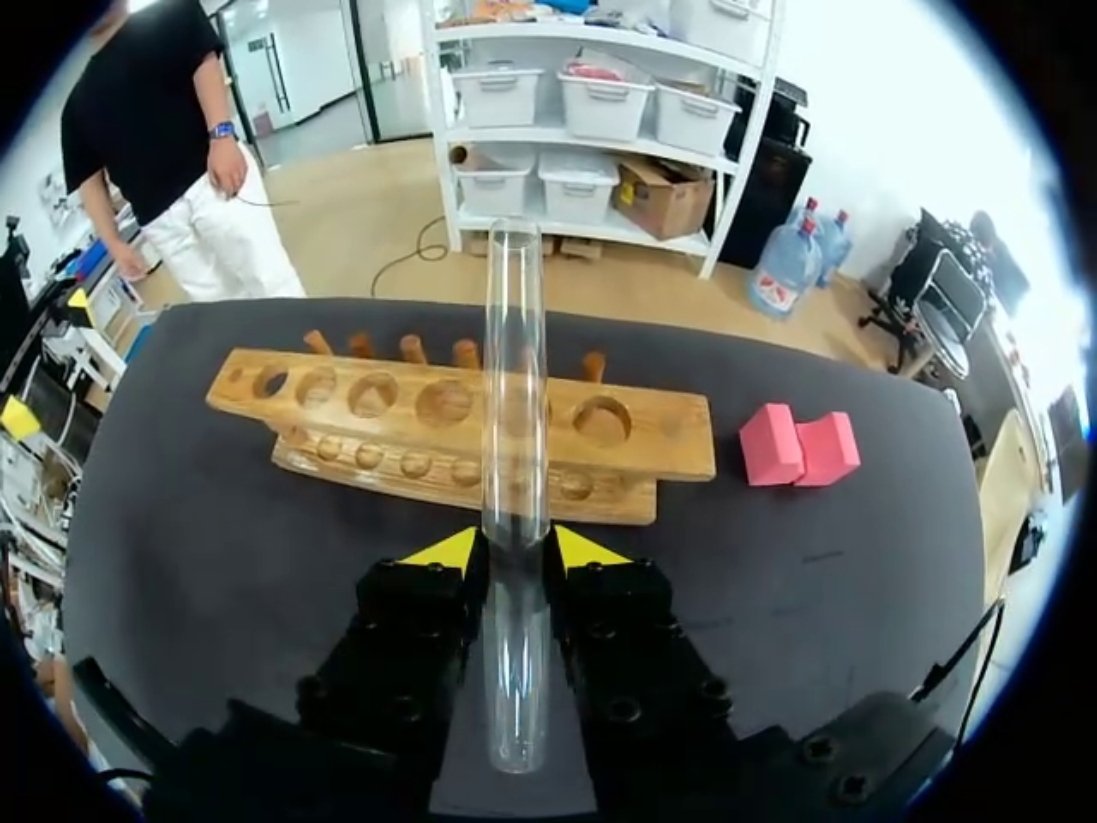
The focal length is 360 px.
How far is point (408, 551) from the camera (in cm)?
18.2
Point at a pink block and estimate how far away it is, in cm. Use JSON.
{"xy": [772, 444], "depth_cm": 18.2}
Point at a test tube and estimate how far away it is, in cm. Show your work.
Location: (516, 393)
Edge pixels: (483, 496), (545, 495)
Apparent size = √((545 - 483)² + (496 - 495)²) = 62 px
Physical size ≈ 1.7 cm
Depth = focal length · physical size / apparent size = 360 · 1.7 / 62 = 9.9 cm
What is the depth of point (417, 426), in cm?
13.0
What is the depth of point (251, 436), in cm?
21.4
